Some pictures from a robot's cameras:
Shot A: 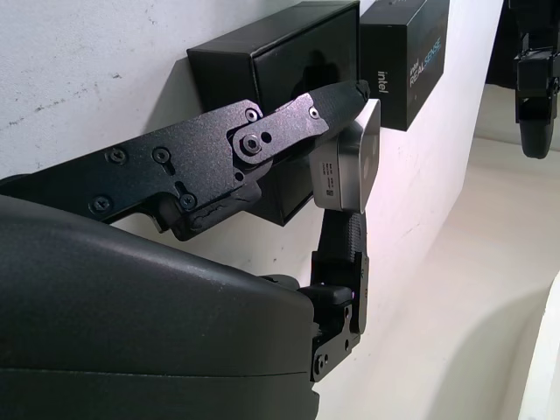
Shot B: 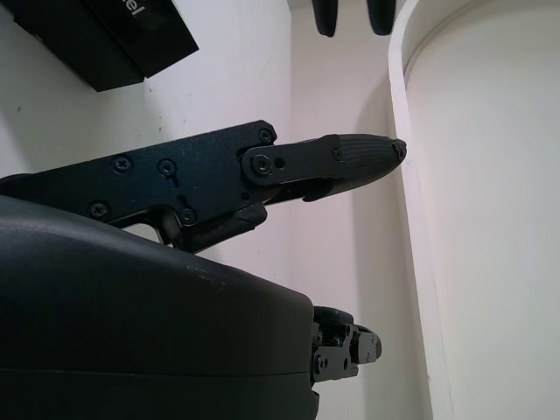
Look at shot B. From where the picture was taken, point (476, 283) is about 74.4 centimetres away.
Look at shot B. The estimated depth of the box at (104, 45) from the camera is 19.2 centimetres.
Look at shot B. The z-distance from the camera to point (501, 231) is 76.7 centimetres.
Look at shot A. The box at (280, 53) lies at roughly 13.8 centimetres from the camera.
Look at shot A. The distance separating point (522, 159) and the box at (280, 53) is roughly 146.6 centimetres.
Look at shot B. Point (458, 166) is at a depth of 86.2 centimetres.
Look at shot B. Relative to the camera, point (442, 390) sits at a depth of 56.5 centimetres.
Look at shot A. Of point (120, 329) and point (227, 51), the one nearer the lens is point (120, 329).
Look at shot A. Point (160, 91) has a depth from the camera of 14.1 centimetres.
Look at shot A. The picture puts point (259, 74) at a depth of 13.2 centimetres.
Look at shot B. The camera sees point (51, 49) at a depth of 19.6 centimetres.
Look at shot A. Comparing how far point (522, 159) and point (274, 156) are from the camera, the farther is point (522, 159).
